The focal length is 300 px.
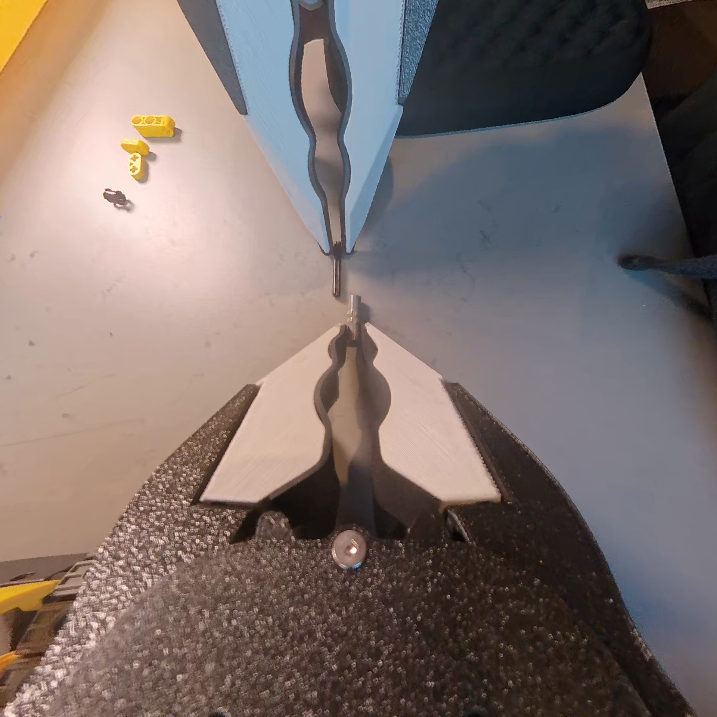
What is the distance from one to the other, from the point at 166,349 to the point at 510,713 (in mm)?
177

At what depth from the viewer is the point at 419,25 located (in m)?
0.106

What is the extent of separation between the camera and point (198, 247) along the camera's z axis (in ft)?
0.558

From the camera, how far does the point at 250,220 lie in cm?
17.2

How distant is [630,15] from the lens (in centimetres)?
16.4

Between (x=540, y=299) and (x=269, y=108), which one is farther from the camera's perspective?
(x=540, y=299)

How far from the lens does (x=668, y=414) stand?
0.139 m

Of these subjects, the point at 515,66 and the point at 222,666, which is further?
the point at 515,66

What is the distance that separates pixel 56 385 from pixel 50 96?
0.645 ft

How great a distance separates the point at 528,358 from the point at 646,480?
7.1 centimetres

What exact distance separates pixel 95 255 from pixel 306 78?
169 mm

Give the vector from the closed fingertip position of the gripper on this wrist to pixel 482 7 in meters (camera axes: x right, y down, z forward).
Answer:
(0.070, -0.182, 0.016)

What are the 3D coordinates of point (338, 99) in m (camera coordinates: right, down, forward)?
(-0.012, -0.155, 0.180)

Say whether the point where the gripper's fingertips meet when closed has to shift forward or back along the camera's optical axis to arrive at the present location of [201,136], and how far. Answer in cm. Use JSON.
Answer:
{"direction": "forward", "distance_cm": 3.4}

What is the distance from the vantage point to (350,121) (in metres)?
0.122

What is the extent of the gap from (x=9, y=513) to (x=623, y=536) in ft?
0.918

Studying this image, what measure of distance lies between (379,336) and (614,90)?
203 mm

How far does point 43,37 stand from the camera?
20.9 cm

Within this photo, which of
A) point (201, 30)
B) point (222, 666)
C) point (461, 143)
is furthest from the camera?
point (461, 143)

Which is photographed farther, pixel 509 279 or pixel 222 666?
pixel 509 279

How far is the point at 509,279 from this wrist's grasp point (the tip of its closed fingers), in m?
0.084

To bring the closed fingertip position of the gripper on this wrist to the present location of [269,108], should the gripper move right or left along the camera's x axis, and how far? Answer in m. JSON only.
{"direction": "left", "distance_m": 0.034}

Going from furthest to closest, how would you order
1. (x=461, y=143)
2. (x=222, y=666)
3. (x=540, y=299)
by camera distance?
1. (x=461, y=143)
2. (x=540, y=299)
3. (x=222, y=666)

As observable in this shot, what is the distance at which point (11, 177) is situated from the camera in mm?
185

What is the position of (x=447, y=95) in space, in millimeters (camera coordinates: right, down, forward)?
(49, -144, 165)

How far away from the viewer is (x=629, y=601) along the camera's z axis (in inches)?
4.90

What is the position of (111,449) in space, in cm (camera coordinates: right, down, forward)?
(-12.2, 4.5, 14.8)
